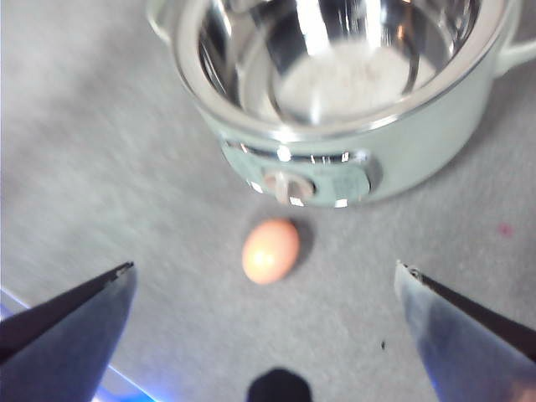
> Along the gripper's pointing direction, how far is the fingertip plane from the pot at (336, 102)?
25.1 centimetres
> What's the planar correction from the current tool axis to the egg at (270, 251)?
left by 0.3 centimetres, down by 7.9 centimetres
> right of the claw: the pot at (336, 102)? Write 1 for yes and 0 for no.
1
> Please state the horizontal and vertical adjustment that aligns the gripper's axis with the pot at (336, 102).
right by 5.9 centimetres, up by 2.9 centimetres
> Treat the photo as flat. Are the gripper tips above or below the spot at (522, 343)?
above
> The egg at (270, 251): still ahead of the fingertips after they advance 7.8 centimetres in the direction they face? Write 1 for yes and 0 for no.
1
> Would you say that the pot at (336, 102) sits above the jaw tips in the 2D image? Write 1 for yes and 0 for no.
1
